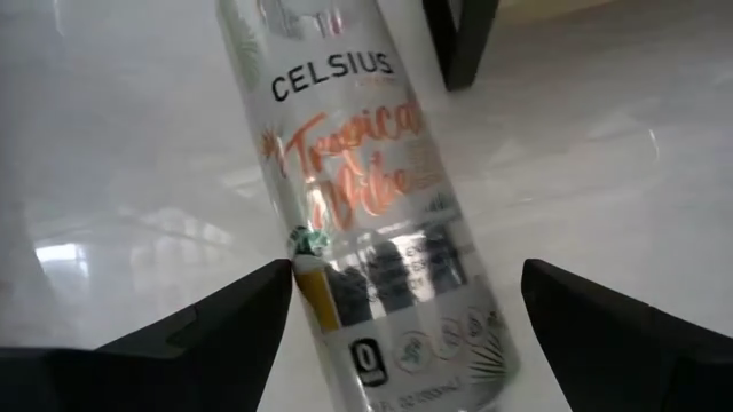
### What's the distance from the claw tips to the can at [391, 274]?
19 mm from the fingertips.

